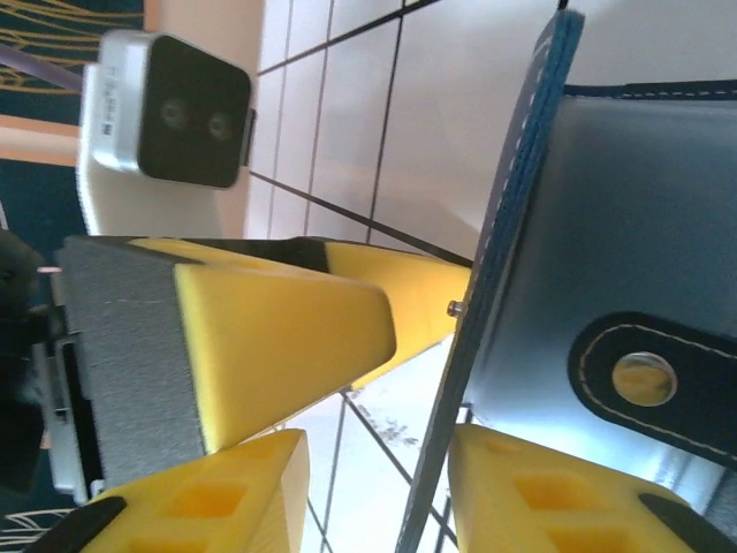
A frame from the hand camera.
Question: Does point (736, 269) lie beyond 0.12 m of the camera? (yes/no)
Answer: No

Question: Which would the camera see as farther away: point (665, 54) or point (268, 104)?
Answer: Point (268, 104)

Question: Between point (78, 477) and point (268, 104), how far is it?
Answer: 0.386 m

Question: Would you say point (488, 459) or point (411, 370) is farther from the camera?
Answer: Point (411, 370)

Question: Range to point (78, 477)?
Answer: 0.108 m

